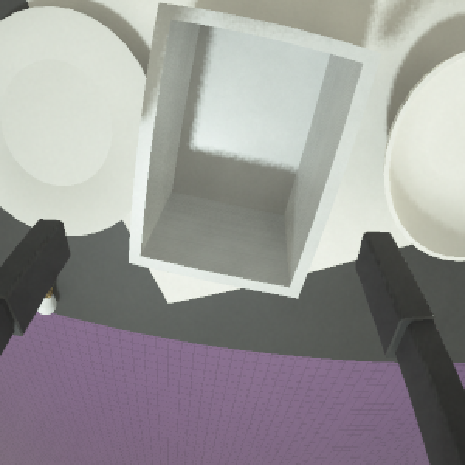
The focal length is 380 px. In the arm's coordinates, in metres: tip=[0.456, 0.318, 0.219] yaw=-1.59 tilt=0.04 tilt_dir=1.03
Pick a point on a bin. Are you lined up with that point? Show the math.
Bin: at (242, 146)
Spot straight below the gripper: (237, 124)
Error right in the image ≈ 0.003 m
Error up in the image ≈ -0.014 m
Image right, in the arm's axes = (cos(yaw), sin(yaw)) = (cos(-1.59), sin(-1.59)) = (-0.019, -1.000)
Image up, in the arm's axes = (-sin(yaw), cos(yaw)) = (1.000, -0.019)
Move = error right × image right + error up × image up = 0.003 × (-0.019, -1.000) + (-0.014) × (1.000, -0.019) = (-0.014, -0.003) m
Goal = tip + move = (0.456, 0.318) + (-0.014, -0.003) = (0.442, 0.315) m
Length of the move = √((-0.014)² + (-0.003)²) = 0.014 m
Lined up (within 0.02 m)? 0.014 < 0.02, so yes
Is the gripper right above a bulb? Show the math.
Bulb: at (48, 304)
Spot straight below the gripper: (237, 124)
Error right in the image ≈ -0.167 m
Error up in the image ≈ -0.161 m
Image right, in the arm's axes = (cos(yaw), sin(yaw)) = (cos(-1.59), sin(-1.59)) = (-0.019, -1.000)
Image up, in the arm's axes = (-sin(yaw), cos(yaw)) = (1.000, -0.019)
Move = error right × image right + error up × image up = -0.167 × (-0.019, -1.000) + (-0.161) × (1.000, -0.019) = (-0.158, 0.170) m
Goal = tip + move = (0.456, 0.318) + (-0.158, 0.170) = (0.298, 0.488) m
Length of the move = √((-0.158)² + 0.170²) = 0.232 m
Lined up (within 0.02 m)? 0.232 ≥ 0.02, so no
